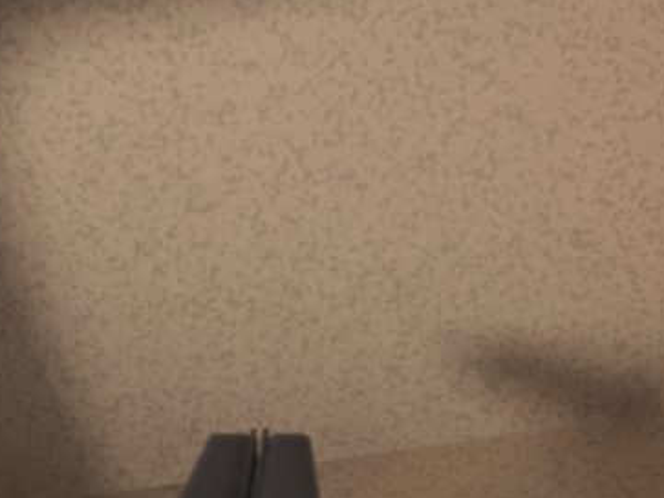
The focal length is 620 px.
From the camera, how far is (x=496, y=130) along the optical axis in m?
0.132

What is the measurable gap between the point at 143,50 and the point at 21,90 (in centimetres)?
2.7

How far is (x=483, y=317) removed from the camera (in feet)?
0.485

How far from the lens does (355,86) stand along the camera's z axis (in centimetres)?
12.8

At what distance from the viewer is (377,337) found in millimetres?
150

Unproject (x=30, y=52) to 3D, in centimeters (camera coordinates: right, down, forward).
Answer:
(-6.1, -4.0, 12.5)

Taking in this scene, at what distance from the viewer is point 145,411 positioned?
0.513 feet

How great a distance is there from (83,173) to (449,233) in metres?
0.081

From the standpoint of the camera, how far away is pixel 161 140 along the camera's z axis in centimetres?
13.2

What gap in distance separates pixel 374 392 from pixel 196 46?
0.090 meters

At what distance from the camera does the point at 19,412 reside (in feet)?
0.513

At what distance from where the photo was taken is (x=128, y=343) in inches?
5.88

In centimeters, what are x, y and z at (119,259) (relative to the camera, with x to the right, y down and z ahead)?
(-4.8, 0.2, 14.1)

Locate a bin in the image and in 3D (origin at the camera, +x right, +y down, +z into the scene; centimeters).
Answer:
[326, 231], at (-0.1, -0.4, 14.0)
